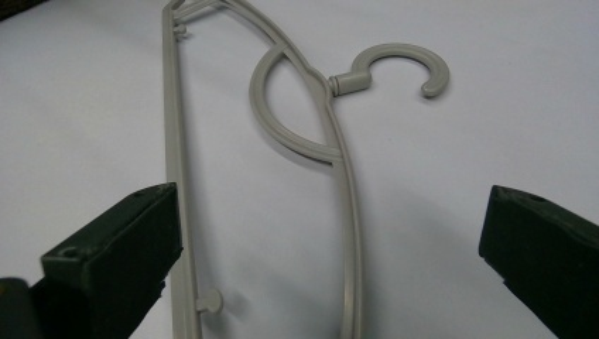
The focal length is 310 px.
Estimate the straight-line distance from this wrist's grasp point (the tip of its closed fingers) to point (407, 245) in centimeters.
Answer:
5.9

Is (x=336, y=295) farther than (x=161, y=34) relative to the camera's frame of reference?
No

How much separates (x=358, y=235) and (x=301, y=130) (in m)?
0.076

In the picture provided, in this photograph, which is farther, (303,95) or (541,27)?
(541,27)

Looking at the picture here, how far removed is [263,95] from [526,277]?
0.572ft

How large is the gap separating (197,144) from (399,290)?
13.9 centimetres

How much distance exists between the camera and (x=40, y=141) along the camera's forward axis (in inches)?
8.00

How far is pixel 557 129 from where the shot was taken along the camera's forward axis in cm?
17.7

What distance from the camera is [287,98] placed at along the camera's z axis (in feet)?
0.688

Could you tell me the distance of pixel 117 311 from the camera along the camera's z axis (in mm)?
61

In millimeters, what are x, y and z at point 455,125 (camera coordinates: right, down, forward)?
(96, -28, 185)

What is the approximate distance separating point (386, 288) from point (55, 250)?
0.118 meters

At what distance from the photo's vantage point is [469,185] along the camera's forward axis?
15.9 centimetres

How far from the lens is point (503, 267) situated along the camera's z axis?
82 millimetres

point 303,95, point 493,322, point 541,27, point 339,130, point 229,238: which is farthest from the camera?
point 541,27

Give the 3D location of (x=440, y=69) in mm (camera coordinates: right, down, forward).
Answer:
(98, -69, 211)

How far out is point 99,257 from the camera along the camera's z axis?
0.186 ft

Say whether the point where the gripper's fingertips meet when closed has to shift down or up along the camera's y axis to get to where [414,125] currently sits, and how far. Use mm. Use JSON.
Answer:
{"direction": "up", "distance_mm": 36}

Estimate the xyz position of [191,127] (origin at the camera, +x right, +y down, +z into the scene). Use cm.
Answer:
(-7.0, -2.8, 20.0)

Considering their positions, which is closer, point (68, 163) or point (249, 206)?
point (249, 206)

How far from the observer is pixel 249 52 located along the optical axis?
24.4 centimetres

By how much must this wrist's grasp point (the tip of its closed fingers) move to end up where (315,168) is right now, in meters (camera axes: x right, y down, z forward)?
(0.001, -0.009, 0.061)

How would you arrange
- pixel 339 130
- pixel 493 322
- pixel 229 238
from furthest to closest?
1. pixel 339 130
2. pixel 229 238
3. pixel 493 322

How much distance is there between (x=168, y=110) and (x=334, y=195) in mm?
130

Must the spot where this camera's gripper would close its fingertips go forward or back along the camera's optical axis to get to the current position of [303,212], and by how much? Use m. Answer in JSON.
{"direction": "forward", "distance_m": 0.045}

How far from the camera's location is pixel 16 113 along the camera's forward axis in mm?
222

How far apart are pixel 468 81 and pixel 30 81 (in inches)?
13.11
